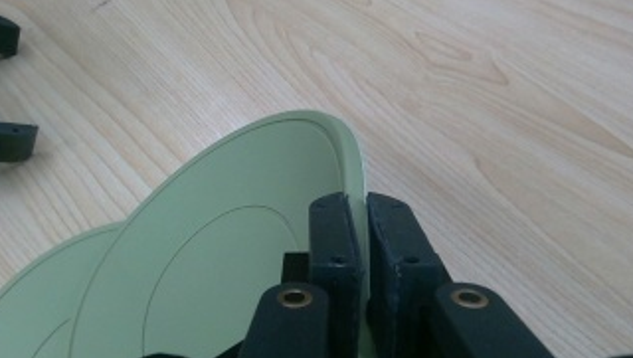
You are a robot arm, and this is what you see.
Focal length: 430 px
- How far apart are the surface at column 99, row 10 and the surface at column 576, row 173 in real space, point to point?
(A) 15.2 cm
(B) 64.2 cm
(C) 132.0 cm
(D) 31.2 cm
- D
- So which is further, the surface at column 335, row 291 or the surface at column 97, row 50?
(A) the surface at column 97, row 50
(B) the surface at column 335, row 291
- A
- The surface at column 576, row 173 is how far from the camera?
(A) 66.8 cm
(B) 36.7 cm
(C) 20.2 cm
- C
